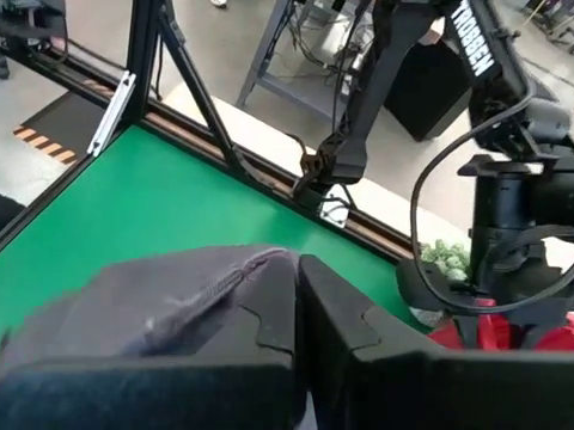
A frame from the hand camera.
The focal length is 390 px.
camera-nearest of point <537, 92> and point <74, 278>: point <537, 92>
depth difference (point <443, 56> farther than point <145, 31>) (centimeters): 165
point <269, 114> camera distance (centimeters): 204
